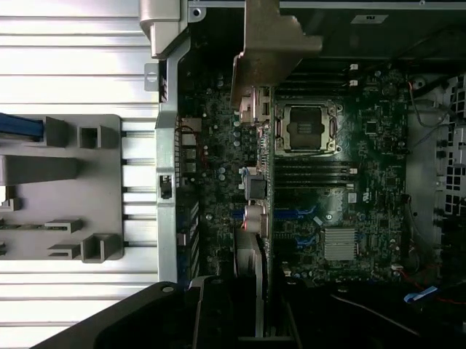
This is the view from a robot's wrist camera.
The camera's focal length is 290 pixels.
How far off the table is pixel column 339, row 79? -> approximately 1.8 centimetres
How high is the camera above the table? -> approximately 40.7 centimetres
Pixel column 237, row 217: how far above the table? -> approximately 1.7 centimetres
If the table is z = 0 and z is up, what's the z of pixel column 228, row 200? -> approximately 1.7 centimetres
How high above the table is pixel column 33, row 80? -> approximately 0.0 centimetres
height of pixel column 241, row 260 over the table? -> approximately 27.8 centimetres
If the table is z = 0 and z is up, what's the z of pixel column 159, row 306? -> approximately 31.8 centimetres
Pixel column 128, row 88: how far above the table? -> approximately 0.0 centimetres
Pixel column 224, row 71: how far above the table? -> approximately 1.7 centimetres
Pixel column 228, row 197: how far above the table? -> approximately 1.7 centimetres
